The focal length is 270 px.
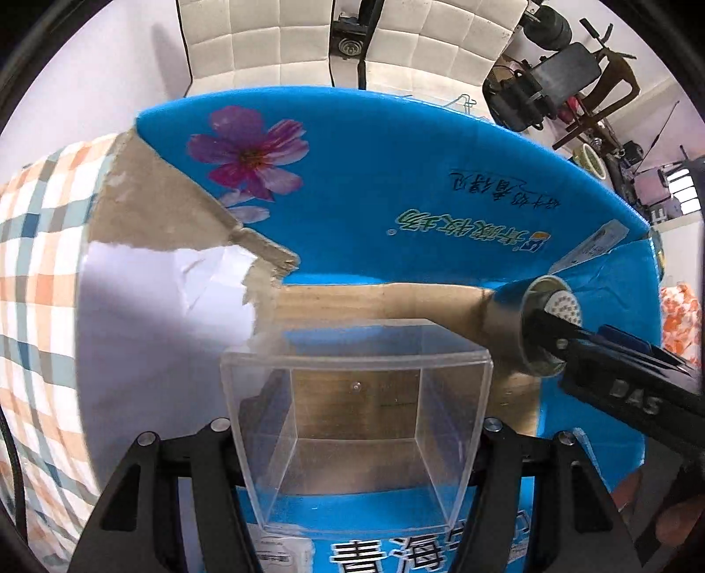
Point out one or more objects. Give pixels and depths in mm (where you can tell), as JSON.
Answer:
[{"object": "clear plastic box", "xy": [357, 423]}, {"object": "blue carton", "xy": [396, 167], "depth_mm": 106}]

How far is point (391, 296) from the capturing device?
190mm

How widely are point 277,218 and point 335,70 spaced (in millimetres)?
815

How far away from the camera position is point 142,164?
7.5cm

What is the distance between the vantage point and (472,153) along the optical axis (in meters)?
0.095

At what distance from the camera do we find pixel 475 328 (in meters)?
0.194

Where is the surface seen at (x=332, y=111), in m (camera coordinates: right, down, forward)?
(-0.008, -0.067, 0.080)

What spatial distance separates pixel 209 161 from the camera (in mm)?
93

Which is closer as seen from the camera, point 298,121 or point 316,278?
point 298,121

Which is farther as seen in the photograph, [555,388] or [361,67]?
[361,67]

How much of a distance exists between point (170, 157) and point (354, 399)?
17.4 centimetres

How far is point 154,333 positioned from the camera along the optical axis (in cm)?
9.8

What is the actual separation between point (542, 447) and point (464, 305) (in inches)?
5.60

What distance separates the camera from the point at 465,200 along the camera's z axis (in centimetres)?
12.2

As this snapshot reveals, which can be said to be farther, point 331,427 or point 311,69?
point 311,69

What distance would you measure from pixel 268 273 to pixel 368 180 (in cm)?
9.1

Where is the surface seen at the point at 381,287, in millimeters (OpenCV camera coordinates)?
(20, -8, 189)

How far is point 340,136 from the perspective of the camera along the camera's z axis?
91 millimetres
